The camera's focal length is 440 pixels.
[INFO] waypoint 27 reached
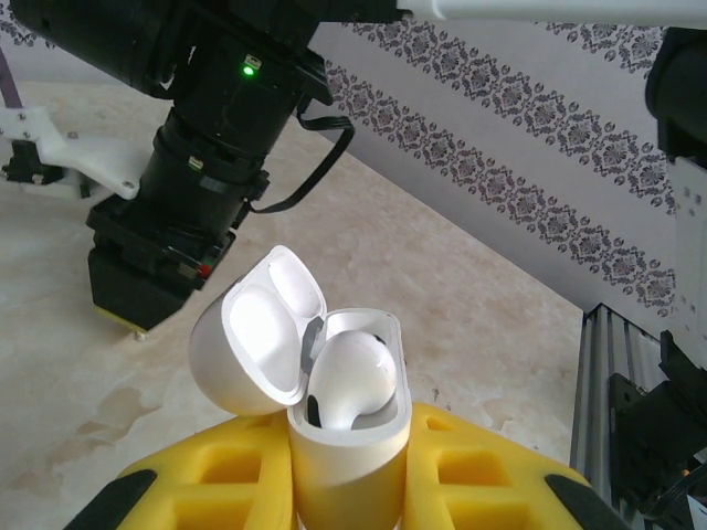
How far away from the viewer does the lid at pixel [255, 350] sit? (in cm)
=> 7.4
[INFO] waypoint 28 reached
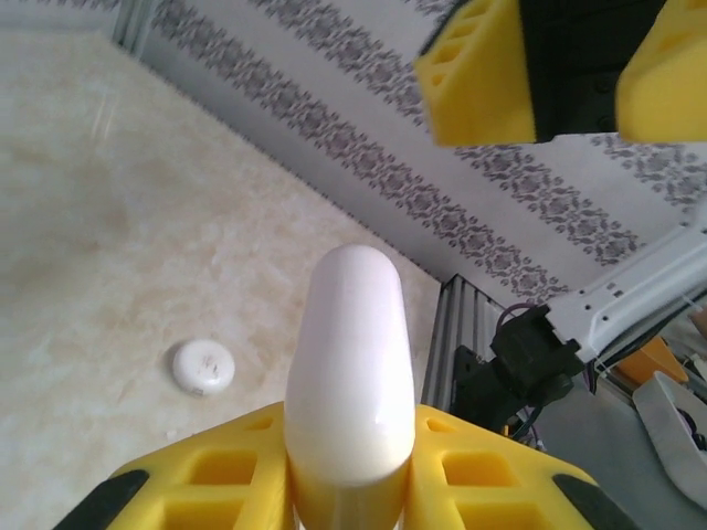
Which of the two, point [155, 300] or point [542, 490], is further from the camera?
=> point [155, 300]
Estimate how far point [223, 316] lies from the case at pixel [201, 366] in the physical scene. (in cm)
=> 8.3
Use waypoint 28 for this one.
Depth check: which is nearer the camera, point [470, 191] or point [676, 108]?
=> point [676, 108]
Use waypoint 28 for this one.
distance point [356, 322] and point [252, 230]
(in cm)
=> 49.4
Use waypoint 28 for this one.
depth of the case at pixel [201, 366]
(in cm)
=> 34.5
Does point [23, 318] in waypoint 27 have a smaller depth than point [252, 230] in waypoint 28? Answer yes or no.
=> yes
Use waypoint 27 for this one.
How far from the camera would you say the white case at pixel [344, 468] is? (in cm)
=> 6.8
